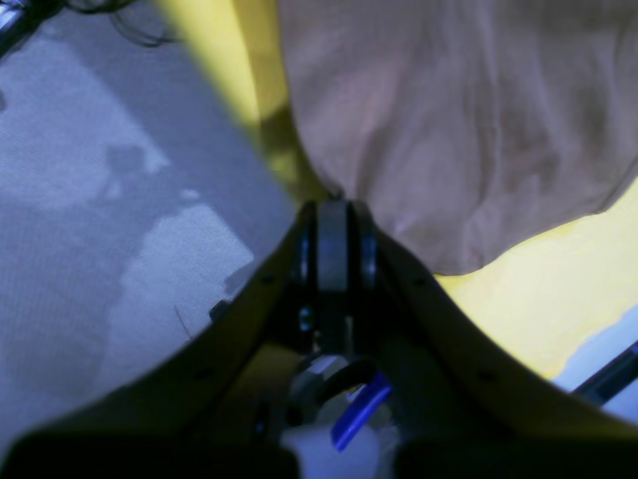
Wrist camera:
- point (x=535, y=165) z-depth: 17.0 centimeters.
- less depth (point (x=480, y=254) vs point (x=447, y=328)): Point (x=447, y=328).
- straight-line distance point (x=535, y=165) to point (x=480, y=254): 5.0 centimeters.
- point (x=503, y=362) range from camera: 5.9 centimeters.
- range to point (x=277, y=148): 13.8 centimeters.
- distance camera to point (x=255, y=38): 12.2 centimeters.
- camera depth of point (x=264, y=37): 12.2 centimeters.
